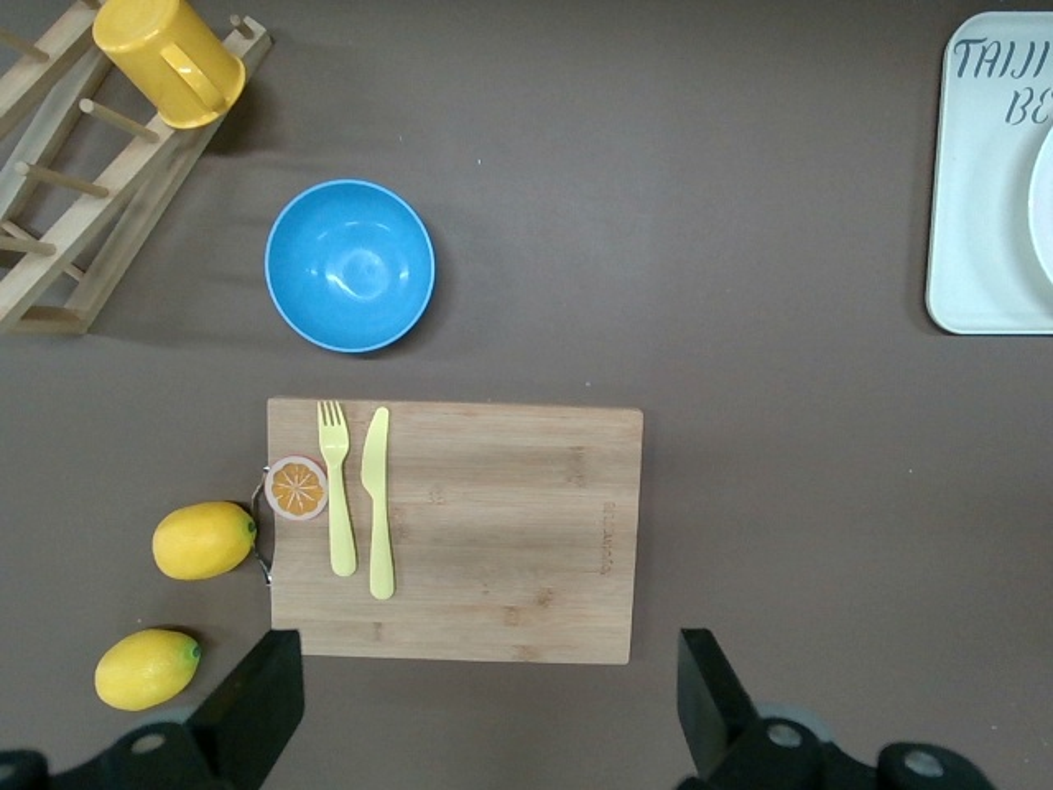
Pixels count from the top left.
Q1. Judging by true size rather than image size, which is smaller: the orange at (293, 486) or the cutting board at (514, 501)?
[A] the orange [B] the cutting board
A1. [A] the orange

Q2. In the picture, is the orange at (293, 486) further left or further right than the cutting board at (514, 501)?
[A] left [B] right
A2. [A] left

